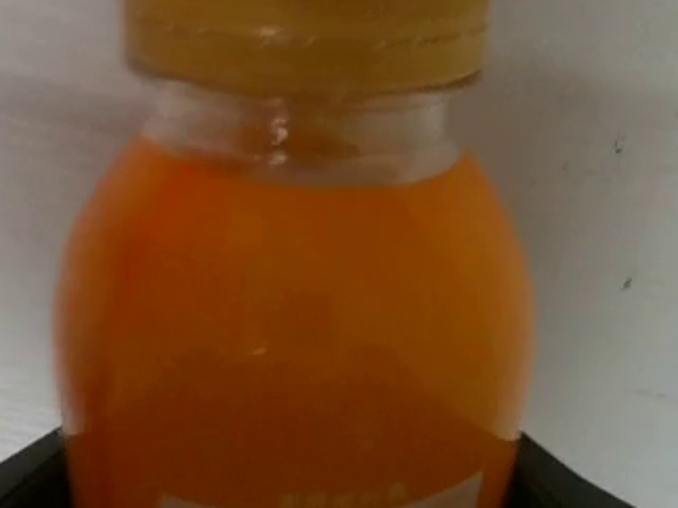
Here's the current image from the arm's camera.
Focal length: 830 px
What's the camera's distance to the spot at pixel (273, 173), in centimeters?
10
between the spot at pixel (662, 80) and the spot at pixel (280, 68) which is further from camera
spot at pixel (662, 80)
the spot at pixel (19, 278) further than 20 centimetres from cam
Return a boolean.
false
How far away from the viewer does the spot at pixel (443, 49) sit, in centimeters?
11
Between the spot at pixel (219, 496) and the spot at pixel (19, 278), how far is it, in centimeters?
7
the spot at pixel (219, 496) further than 4.3 centimetres from cam
Return a boolean.
true
Tell me the distance from the viewpoint to the spot at pixel (595, 76). (in centimeters)
12
